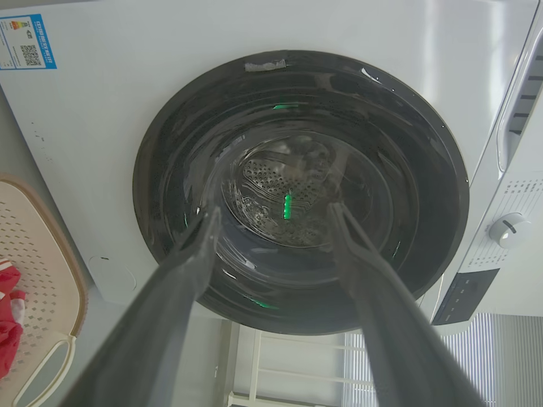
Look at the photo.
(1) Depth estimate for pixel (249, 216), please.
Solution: 0.53 m.
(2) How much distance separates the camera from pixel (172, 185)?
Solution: 0.43 m.
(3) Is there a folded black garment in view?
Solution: No.
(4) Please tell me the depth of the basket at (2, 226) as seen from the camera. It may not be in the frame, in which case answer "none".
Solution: 0.39 m.
